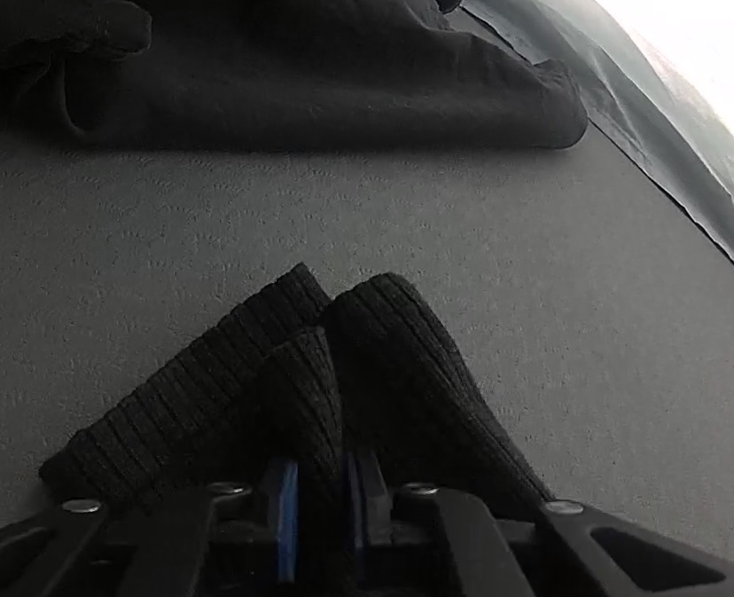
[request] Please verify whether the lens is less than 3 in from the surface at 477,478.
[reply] nope
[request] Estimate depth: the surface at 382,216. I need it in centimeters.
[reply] roughly 24.0 cm
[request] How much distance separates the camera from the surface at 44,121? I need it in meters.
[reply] roughly 0.190 m
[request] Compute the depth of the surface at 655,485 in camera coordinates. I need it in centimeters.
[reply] roughly 22.6 cm
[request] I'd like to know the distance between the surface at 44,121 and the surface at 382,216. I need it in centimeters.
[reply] roughly 12.3 cm
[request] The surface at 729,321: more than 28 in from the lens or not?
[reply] nope
